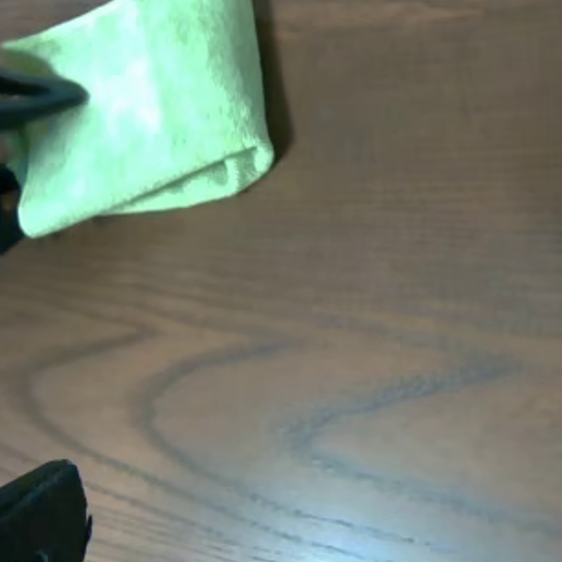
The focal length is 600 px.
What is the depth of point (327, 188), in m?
0.32
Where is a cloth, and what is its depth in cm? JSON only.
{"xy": [164, 147], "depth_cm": 31.5}
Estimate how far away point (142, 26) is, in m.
0.33
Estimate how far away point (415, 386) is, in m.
0.28
